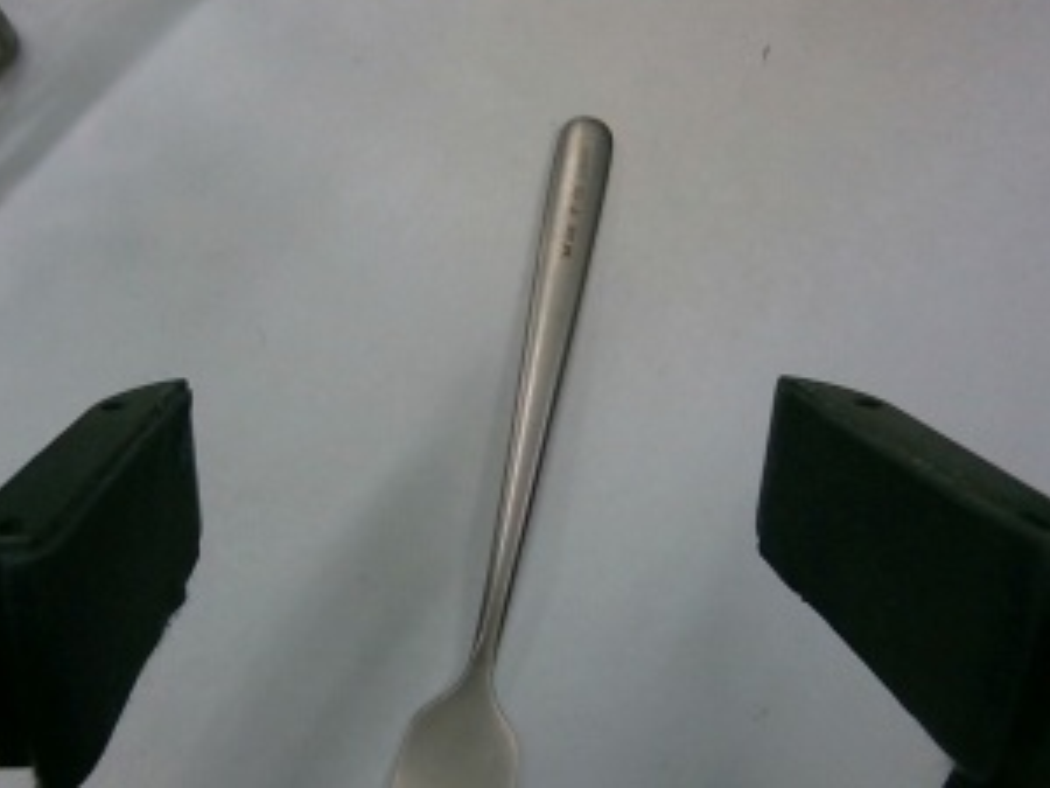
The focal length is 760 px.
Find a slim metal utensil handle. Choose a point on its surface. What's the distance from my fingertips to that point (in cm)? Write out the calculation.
Where the fingertips would meet: pixel (484, 419), depth ≈ 11.4 cm
Slim metal utensil handle: pixel (582, 152), depth ≈ 18.1 cm
Forward = object depth - fingertip depth = 18.1 - 11.4 = 6.7 cm
Right of the fingertips ≈ 2.9 cm
Down from the fingertips ≈ -5.9 cm
Straight-line distance = sqrt(forward^2 + right^2 + down^2) = sqrt(6.7^2 + 2.9^2 + (-5.9)^2) = 9.4 cm
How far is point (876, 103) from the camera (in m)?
0.19
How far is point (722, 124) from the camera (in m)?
0.18
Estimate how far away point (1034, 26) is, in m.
0.19
